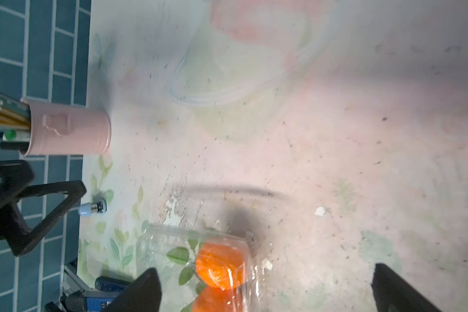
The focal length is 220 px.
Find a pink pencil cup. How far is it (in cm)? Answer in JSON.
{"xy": [69, 129], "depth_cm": 39.4}
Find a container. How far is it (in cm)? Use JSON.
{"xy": [203, 264], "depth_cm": 23.7}
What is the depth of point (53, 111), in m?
0.383
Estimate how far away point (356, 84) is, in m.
0.218
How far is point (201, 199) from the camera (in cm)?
32.4
